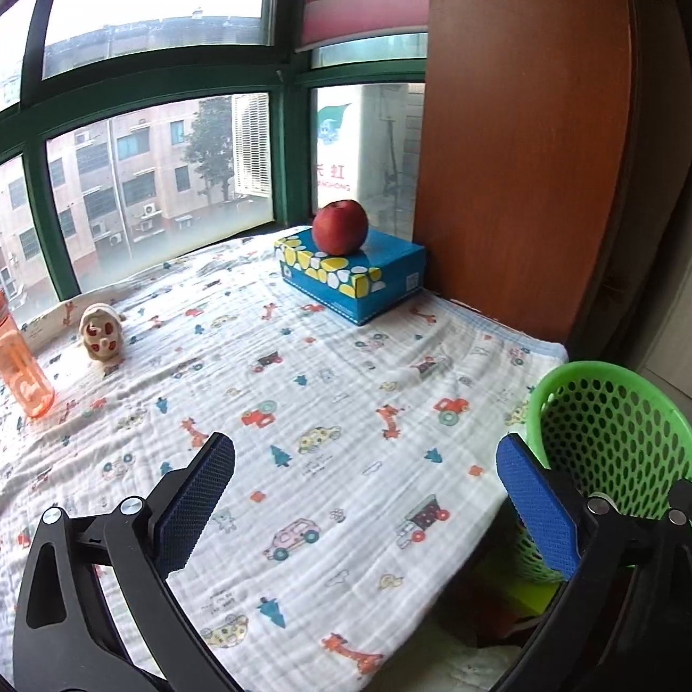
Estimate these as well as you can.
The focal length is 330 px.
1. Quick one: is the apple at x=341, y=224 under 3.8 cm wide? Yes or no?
no
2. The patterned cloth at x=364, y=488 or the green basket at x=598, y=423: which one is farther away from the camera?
The green basket is further away.
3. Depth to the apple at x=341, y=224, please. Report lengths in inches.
17.9 in, roughly.
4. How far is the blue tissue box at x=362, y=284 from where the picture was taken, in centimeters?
Estimated at 44.3 cm.
